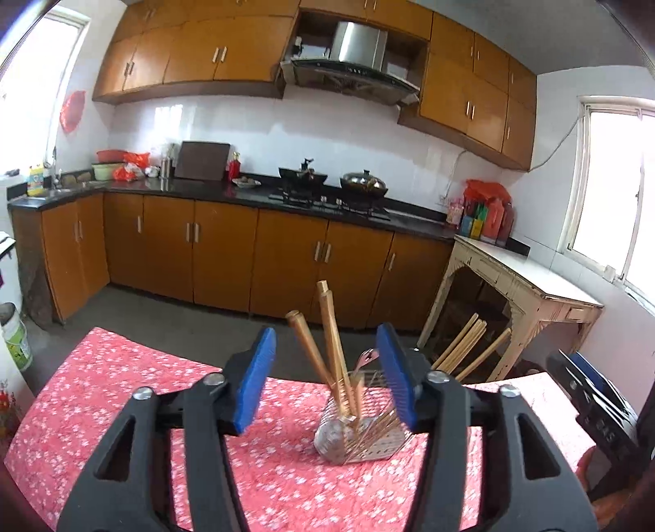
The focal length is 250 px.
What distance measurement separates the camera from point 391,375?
92mm

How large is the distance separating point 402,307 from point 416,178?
1006 millimetres

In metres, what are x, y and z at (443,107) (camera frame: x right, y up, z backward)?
(0.755, 1.029, -1.275)

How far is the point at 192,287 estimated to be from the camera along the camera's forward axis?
141.2 centimetres

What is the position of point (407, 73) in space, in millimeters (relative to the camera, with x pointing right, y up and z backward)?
(626, 1497, -1462)

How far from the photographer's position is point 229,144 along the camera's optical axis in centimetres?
158.3

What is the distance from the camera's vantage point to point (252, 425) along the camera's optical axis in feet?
1.013

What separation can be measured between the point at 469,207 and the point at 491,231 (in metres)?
0.288

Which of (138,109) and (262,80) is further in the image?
(138,109)

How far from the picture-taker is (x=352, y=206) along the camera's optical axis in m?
1.510

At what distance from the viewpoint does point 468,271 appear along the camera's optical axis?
1.475 m

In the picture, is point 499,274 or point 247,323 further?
point 247,323

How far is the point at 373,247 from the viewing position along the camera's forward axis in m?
1.401

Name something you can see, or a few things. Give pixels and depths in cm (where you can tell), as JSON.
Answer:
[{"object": "steel range hood", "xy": [352, 61]}, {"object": "gas stove", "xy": [328, 201], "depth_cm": 148.9}]

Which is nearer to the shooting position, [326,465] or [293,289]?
[326,465]

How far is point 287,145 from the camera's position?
1.664 metres

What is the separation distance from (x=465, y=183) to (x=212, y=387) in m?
2.276

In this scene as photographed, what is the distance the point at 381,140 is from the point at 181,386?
1.884 m
